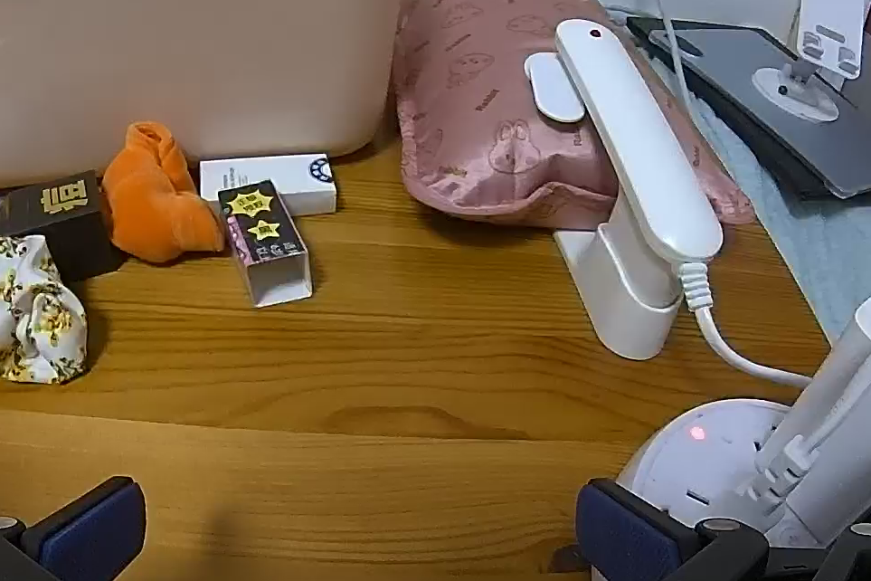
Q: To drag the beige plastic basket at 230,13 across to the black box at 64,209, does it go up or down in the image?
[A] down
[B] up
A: A
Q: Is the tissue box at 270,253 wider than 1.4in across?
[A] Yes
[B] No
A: B
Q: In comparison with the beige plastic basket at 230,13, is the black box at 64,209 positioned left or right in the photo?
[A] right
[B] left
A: B
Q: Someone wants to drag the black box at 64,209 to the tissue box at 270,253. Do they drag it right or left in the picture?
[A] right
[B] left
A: A
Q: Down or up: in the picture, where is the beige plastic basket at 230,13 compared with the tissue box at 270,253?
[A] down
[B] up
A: B
